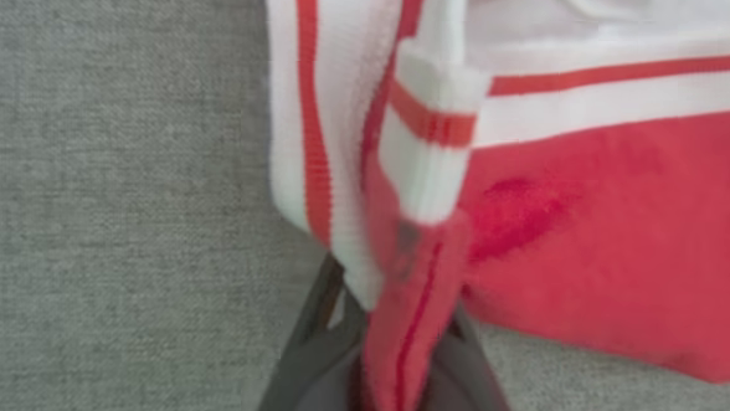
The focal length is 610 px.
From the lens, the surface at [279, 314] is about 0.13 m away.
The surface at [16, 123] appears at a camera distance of 0.12 m.
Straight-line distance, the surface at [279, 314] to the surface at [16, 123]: 0.06 m.
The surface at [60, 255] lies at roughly 0.12 m from the camera.
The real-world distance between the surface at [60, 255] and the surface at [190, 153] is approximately 0.03 m.
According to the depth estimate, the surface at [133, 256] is 0.12 m from the camera.
